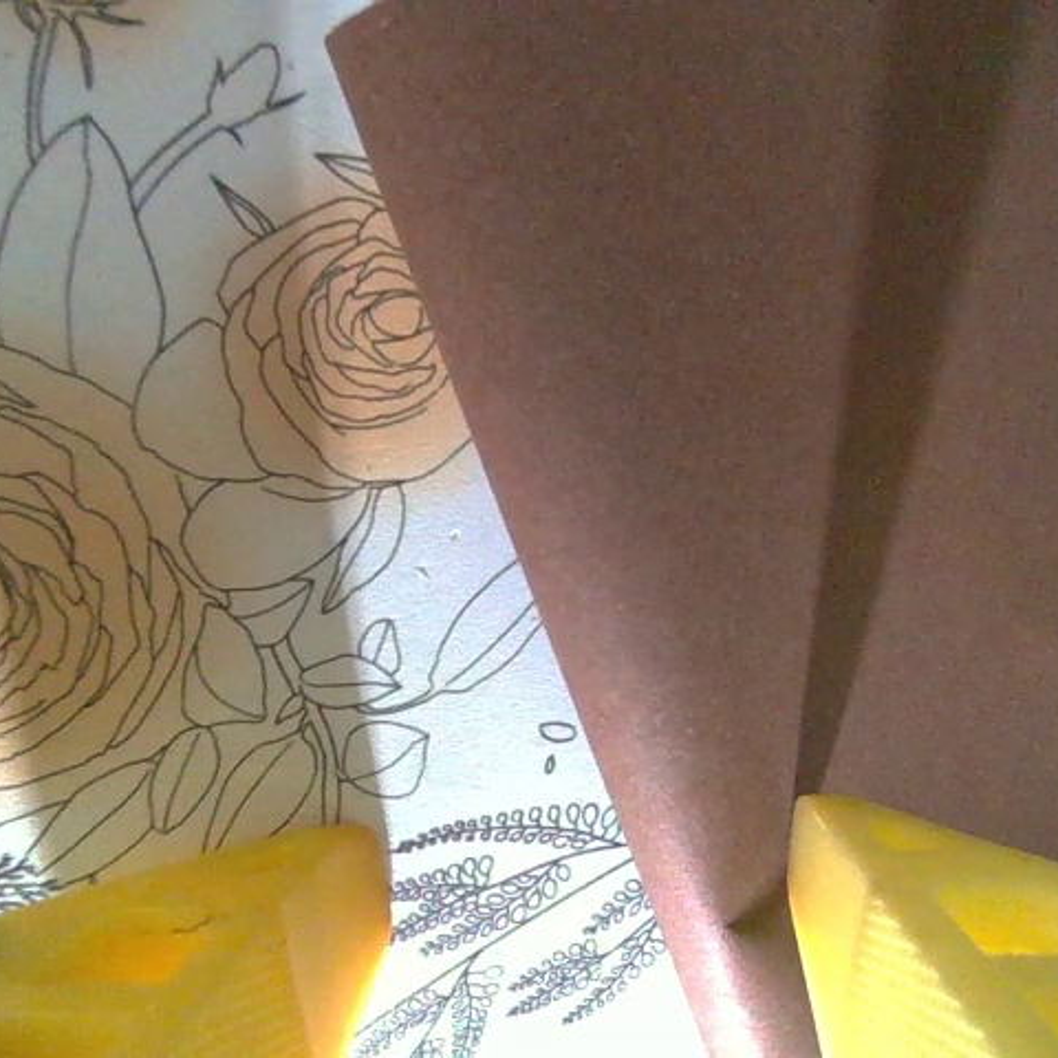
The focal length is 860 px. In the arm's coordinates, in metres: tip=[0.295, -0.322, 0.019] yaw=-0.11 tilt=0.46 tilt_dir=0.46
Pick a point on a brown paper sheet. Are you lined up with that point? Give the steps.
Brown paper sheet: at (763, 265)
Where the gripper would land: (556, 819)
Offset right in the picture ~ 0.021 m
Offset up in the picture ~ 0.061 m
Picture right, in the arm's axes = (cos(yaw), sin(yaw)) = (cos(-0.11), sin(-0.11)) = (0.994, -0.110)
Picture up, in the arm's axes = (-sin(yaw), cos(yaw)) = (0.110, 0.994)
Move = offset right * picture right + offset up * picture up = 0.021 * (0.994, -0.110) + 0.061 * (0.110, 0.994) = (0.028, 0.058) m
New position = tip + move = (0.295, -0.322) + (0.028, 0.058) = (0.323, -0.264) m
Distance to move = sqrt(0.028**2 + 0.058**2) = 0.064 m
Lined up (within 0.02 m)? 0.064 >= 0.02, so no
